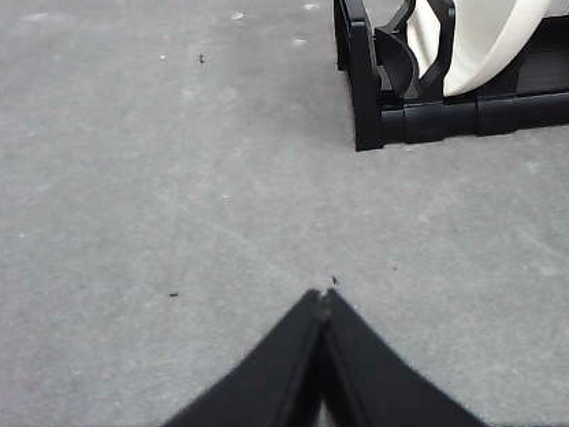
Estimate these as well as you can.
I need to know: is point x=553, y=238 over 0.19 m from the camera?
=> yes
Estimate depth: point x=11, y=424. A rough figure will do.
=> 0.25 m
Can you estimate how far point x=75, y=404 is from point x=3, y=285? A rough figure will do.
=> 0.09 m
